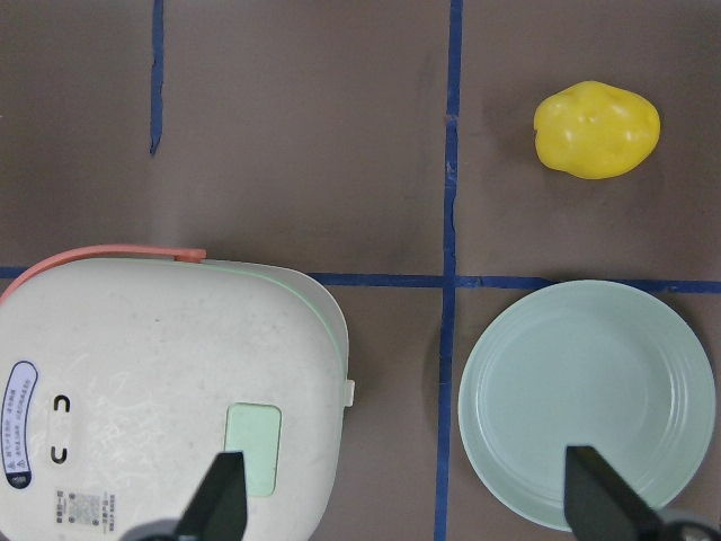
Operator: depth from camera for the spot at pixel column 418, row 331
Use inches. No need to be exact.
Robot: 17 in.
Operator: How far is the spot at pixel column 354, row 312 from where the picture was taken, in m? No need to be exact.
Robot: 0.43 m.
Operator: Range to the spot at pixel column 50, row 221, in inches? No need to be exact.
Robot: 17 in.
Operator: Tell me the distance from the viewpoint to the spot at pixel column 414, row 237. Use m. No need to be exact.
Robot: 0.43 m.
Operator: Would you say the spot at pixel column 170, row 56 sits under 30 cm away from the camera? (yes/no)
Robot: No.
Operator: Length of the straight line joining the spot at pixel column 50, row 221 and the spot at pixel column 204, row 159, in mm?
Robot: 141 mm.
